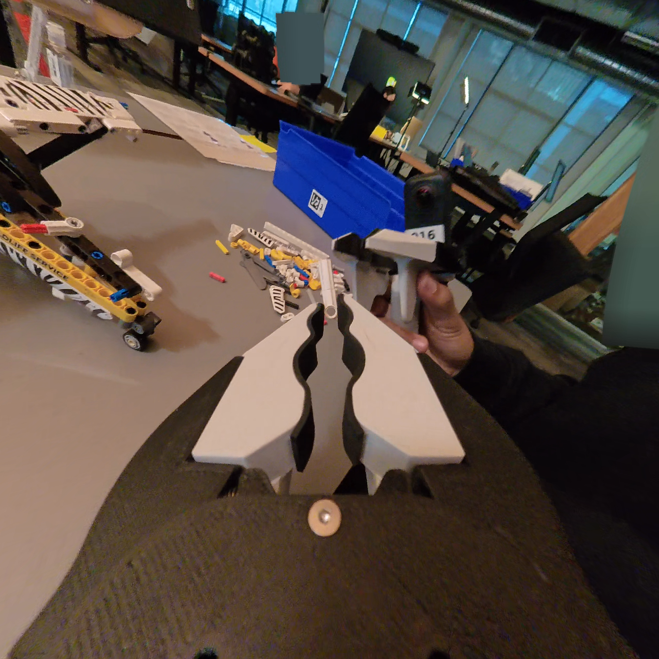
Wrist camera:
(1) Depth check: which is nearer the camera, the blue bin at (331, 178) or the white tube at (327, 285)?
Solution: The white tube.
(2) Less than 200 millimetres between the lens and the single red pin at (217, 277)?
Solution: No.
(3) Which of the printed sheet at (199, 135) and pixel (334, 121) is at the greater distance from the camera?
Solution: Pixel (334, 121).
(4) Find the distance between pixel (264, 386) and the camera.
Solution: 83 millimetres.
(5) From the camera, how far is pixel (189, 420)?
Solution: 72 millimetres.
(6) Would pixel (644, 51) be more than 7500 millimetres from the camera in this shot?
Solution: No.
(7) depth of pixel (618, 523)
Solution: 173 millimetres.
